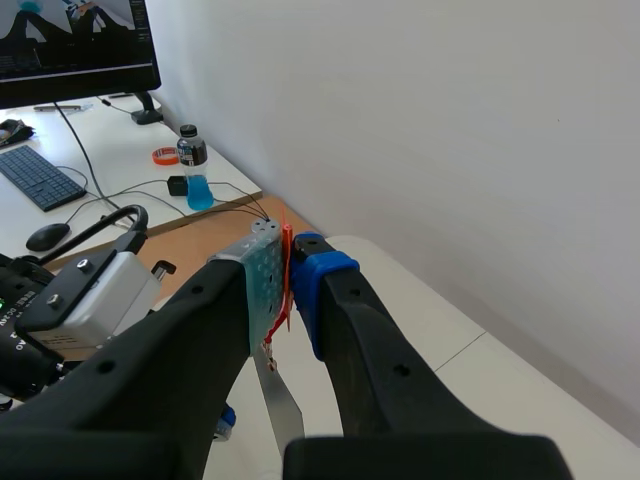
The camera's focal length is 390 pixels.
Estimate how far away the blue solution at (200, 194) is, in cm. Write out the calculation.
True size ≈ 9.4 cm
Endpoints: (200, 175), (200, 210)
Apparent size = 210 − 175 = 35 px
Depth = focal length × true size / apparent size = 390 × 9.4 / 35 = 104.7 cm
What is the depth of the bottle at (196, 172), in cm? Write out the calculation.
True size ≈ 22.5 cm
Endpoints: (187, 125), (203, 209)
Apparent size = √((203 − 187)² + (209 − 125)²) = 86 px
Depth = focal length × true size / apparent size = 390 × 22.5 / 86 = 102.0 cm
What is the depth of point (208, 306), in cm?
8.4
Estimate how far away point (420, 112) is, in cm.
63.8
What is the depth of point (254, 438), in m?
0.390
